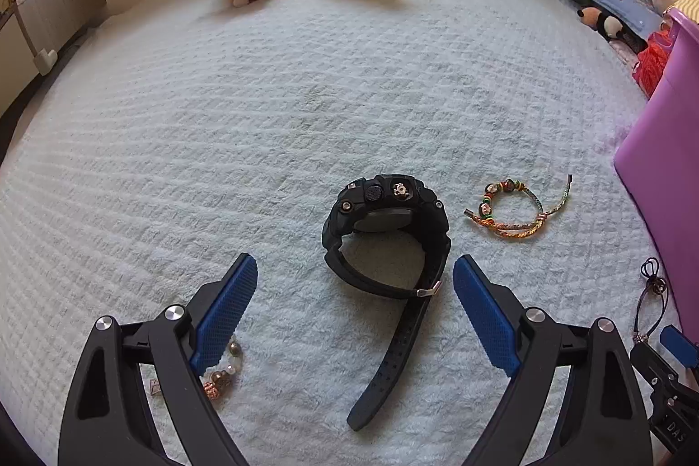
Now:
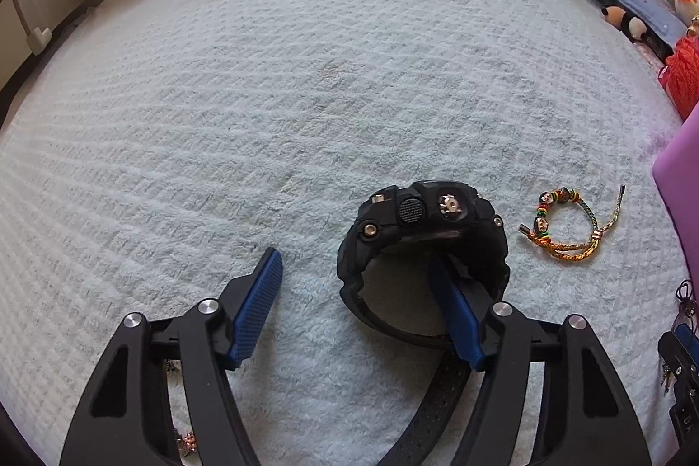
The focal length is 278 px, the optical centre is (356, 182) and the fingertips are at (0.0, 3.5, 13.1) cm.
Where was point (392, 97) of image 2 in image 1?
[364, 115]
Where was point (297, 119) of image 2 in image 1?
[288, 135]
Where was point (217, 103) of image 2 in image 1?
[224, 124]
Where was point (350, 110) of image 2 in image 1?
[329, 127]
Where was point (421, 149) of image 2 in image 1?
[385, 154]
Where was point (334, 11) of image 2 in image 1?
[318, 39]
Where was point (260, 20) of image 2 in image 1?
[255, 50]
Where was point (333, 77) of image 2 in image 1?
[316, 101]
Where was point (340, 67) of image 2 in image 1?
[321, 91]
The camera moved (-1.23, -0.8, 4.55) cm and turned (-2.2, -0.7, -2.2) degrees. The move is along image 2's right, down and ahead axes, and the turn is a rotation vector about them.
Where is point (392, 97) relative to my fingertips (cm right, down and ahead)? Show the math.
Match in image 1: (364, 115)
Lens distortion: too large to triangulate
Depth ~ 16.9 cm
Right of the camera ~ 2.3 cm
Down from the camera ~ -5.3 cm
From the fingertips = (right, down, depth) - fingertips = (2.3, -5.3, 16.9) - (0.0, 3.5, 13.1) = (2.3, -8.8, 3.8) cm
Would closing now pinch that exact spot? no
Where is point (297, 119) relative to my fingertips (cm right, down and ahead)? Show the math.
Match in image 1: (288, 135)
Lens distortion: small
With the camera's turn undone = (288, 135) rotated by (2.2, 0.7, 2.2) degrees = (293, 122)
Disparity in x = 293 - 297 = -4 px, too small to triangulate
Depth ~ 15.8 cm
Right of the camera ~ -3.5 cm
Down from the camera ~ -3.7 cm
From the fingertips = (right, down, depth) - fingertips = (-3.5, -3.7, 15.8) - (0.0, 3.5, 13.1) = (-3.5, -7.2, 2.7) cm
Would closing now pinch that exact spot? no
